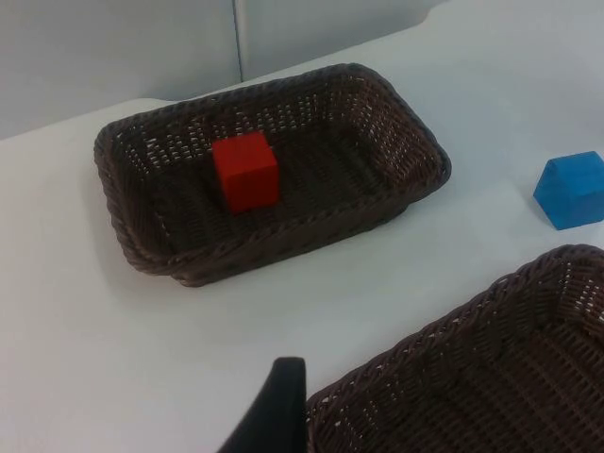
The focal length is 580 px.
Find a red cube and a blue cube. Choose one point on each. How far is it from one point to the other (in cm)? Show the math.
Red cube: at (246, 172), depth ≈ 50.7 cm
Blue cube: at (573, 189), depth ≈ 52.4 cm
Gap in the image plane ≈ 29.2 cm
Depth gap = 52.4 − 50.7 = 1.7 cm
Total distance = √(gap in the image plane² + depth gap²) = √(29.2² + 1.7²) = 29.2 cm
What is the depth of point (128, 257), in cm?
44.6
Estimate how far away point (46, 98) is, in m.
0.625
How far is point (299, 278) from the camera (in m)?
0.519
